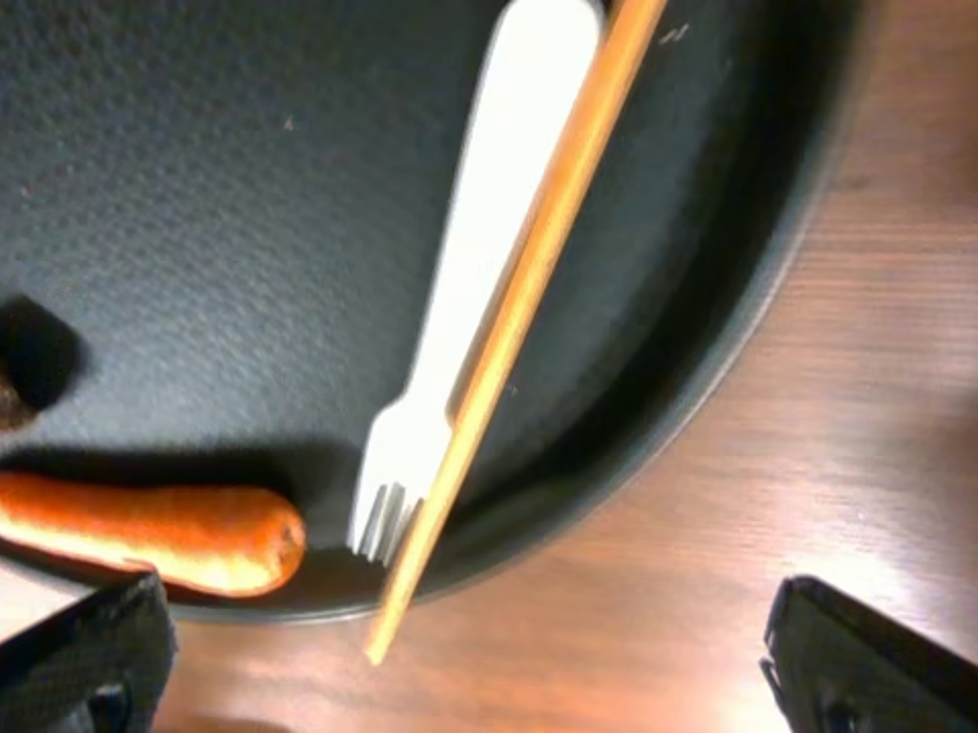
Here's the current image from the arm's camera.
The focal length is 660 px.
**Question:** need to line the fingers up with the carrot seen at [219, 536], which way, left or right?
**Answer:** left

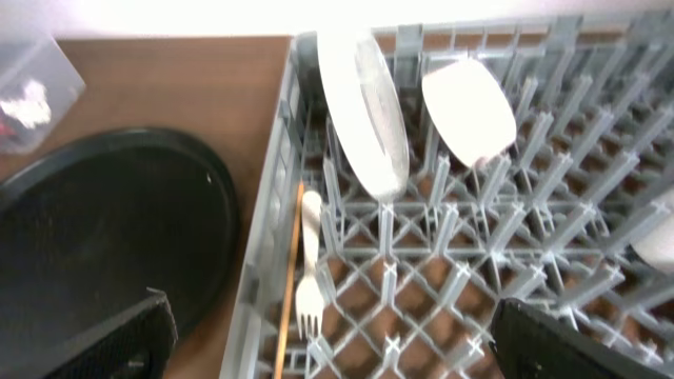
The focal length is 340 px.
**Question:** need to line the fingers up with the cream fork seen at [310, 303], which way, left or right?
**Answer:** left

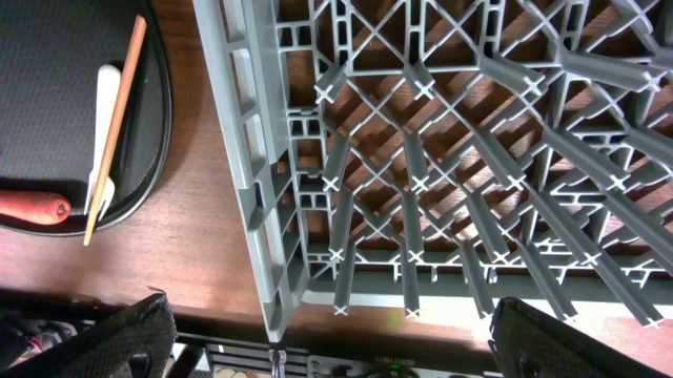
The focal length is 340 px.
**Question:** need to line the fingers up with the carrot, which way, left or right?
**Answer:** left

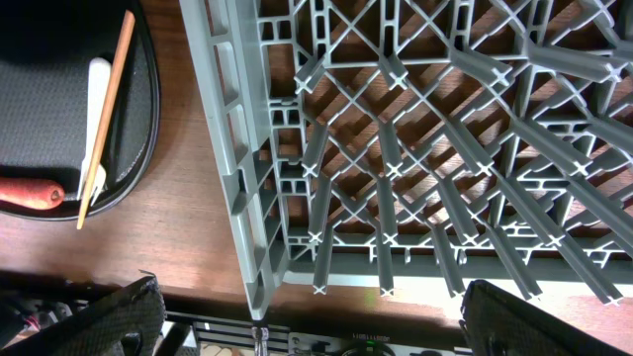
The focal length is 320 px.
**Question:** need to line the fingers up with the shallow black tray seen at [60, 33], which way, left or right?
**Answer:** left

